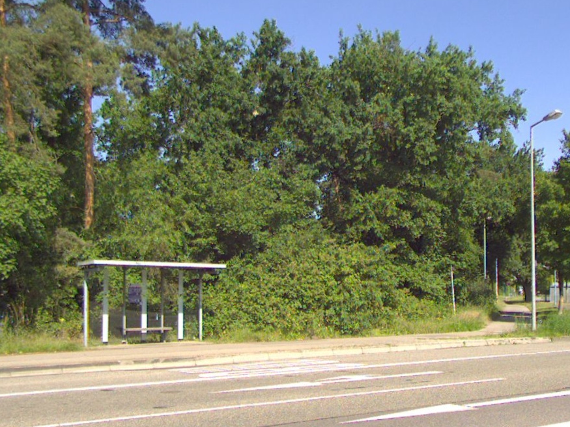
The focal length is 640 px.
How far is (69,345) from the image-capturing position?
16869 millimetres

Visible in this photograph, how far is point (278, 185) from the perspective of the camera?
3019 centimetres

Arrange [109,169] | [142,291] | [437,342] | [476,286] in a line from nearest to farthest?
[437,342], [142,291], [109,169], [476,286]

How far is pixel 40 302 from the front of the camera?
2124 cm

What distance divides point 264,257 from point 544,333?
10.1m

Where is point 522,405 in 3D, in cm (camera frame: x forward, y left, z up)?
(760, -285, -221)

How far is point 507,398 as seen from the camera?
809 cm

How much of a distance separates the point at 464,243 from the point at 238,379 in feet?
112

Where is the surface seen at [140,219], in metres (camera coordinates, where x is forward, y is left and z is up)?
(24.45, 5.54, -0.22)

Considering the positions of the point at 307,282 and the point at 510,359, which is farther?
the point at 307,282

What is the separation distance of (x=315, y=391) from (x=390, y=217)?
899 inches

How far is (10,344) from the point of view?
16.4m

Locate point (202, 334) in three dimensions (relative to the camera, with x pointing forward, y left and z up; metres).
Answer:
(20.74, 2.73, -3.81)

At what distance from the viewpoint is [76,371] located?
1180 cm

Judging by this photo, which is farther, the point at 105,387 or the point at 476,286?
the point at 476,286

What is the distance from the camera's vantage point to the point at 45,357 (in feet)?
41.7

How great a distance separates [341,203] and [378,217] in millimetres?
1854

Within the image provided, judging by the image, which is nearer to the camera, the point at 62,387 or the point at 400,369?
the point at 62,387

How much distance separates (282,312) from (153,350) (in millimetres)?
7808

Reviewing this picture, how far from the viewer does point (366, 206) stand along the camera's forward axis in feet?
98.4

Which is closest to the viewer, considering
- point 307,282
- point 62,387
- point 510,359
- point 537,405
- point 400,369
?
point 537,405

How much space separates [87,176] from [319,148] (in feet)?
35.6

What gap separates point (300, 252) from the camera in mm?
24264
